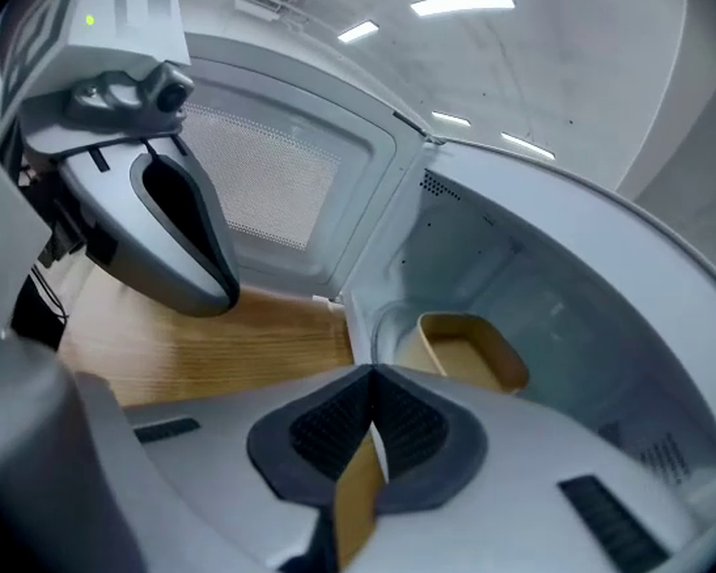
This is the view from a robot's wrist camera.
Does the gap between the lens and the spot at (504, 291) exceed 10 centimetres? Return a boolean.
True
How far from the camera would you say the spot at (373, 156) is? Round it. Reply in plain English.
Maybe 16 centimetres.
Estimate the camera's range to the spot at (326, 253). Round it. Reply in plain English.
Roughly 24 centimetres.
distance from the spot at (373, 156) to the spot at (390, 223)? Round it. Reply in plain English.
That's roughly 7 centimetres.
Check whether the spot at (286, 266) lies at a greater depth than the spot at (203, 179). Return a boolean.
True
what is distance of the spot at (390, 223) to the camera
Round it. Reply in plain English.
Close to 21 centimetres.
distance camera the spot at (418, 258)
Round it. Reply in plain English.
Approximately 27 centimetres.
